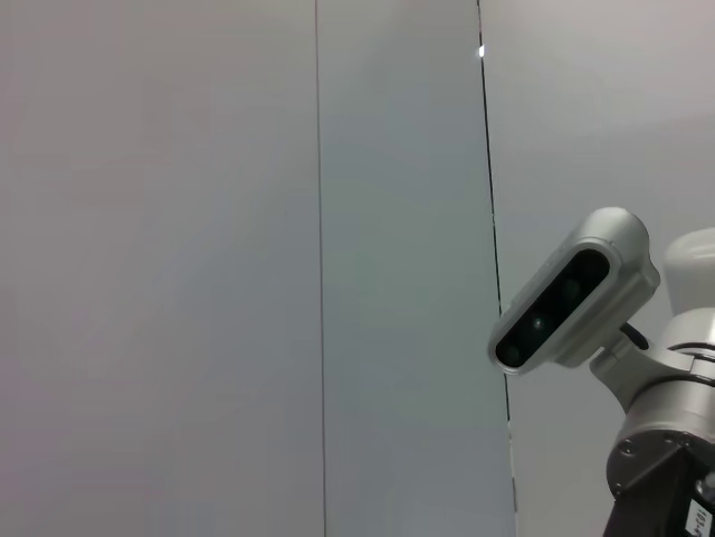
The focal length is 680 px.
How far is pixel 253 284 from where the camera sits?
548 millimetres

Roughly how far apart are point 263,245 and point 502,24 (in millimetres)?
543

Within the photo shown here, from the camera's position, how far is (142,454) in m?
0.452

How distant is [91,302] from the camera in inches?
17.23

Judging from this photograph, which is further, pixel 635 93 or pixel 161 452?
pixel 635 93

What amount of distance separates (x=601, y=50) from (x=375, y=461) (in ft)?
1.872

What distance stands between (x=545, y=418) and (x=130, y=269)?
24.73 inches

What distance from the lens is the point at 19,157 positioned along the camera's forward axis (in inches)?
16.41

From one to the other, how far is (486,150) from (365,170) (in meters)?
0.261

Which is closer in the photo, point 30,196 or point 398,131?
point 30,196

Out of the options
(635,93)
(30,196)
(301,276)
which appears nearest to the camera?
(30,196)

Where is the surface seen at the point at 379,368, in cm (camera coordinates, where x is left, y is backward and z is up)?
(-2.9, -67.4, -9.6)

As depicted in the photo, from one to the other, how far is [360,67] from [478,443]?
461mm

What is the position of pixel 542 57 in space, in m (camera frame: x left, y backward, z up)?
(-0.248, -0.884, 0.275)

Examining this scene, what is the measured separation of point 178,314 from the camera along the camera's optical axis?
487 millimetres

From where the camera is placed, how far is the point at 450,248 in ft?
2.624

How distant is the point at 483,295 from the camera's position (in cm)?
84.7

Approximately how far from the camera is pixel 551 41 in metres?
0.880

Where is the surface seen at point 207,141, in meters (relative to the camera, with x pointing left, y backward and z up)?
(0.111, -0.532, 0.101)

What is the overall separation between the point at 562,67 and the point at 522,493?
557 millimetres

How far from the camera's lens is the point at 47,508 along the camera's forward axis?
0.400 m

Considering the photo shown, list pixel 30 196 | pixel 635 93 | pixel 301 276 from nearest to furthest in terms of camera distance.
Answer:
pixel 30 196 < pixel 301 276 < pixel 635 93

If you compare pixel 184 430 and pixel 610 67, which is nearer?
pixel 184 430
